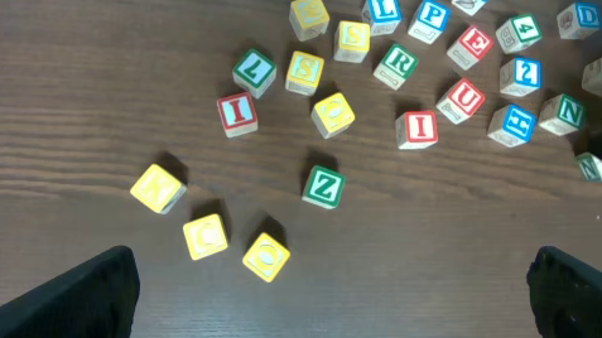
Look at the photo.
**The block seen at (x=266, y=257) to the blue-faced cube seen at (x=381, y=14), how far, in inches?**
10.0 in.

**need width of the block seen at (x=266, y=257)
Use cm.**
3.0 cm.

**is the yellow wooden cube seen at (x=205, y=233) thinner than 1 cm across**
No.

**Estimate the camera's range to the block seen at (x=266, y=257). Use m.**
0.339 m.

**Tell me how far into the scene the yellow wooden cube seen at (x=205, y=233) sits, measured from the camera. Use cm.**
33.5 cm.

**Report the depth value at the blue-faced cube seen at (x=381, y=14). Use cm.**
41.2 cm.

